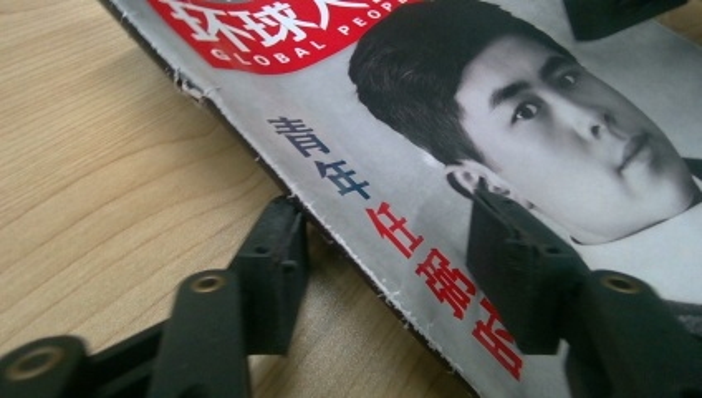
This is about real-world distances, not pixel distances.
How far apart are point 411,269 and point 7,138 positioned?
13.9cm

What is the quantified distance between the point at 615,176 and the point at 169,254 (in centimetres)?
15.2

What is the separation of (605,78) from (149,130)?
0.663 feet

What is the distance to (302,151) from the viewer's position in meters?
0.10

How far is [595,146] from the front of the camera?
135 mm

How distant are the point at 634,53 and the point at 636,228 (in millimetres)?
121

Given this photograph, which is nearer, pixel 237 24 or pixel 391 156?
pixel 391 156

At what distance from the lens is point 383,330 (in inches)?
4.07

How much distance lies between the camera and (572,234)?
0.371 feet

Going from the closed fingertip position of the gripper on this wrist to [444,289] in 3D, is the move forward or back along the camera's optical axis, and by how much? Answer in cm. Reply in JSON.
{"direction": "back", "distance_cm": 2.2}

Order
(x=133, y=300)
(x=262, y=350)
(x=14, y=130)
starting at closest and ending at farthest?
1. (x=262, y=350)
2. (x=133, y=300)
3. (x=14, y=130)

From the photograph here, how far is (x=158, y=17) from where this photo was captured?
0.11 m

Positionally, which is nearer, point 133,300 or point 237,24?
point 133,300

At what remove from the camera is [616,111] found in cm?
15.7

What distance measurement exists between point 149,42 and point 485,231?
0.10 meters

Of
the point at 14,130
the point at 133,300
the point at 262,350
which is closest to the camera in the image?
the point at 262,350

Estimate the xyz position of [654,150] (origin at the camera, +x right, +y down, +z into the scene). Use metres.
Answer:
(0.122, -0.020, 0.143)

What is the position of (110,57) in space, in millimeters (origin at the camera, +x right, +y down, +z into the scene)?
(-98, -57, 144)

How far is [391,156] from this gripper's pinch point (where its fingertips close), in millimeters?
22

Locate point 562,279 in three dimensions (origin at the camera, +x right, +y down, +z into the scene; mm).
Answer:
(40, 15, 68)

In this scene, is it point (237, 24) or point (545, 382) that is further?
point (237, 24)

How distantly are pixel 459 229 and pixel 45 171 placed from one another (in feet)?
0.43

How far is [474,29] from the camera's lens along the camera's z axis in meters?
0.17

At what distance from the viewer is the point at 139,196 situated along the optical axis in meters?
0.12

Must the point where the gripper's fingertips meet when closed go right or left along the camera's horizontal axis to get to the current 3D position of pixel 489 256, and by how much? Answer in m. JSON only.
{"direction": "right", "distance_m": 0.023}

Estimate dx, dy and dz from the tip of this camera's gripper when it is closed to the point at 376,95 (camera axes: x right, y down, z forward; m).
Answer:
(0.000, -0.047, 0.025)

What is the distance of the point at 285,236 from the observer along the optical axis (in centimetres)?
7.8
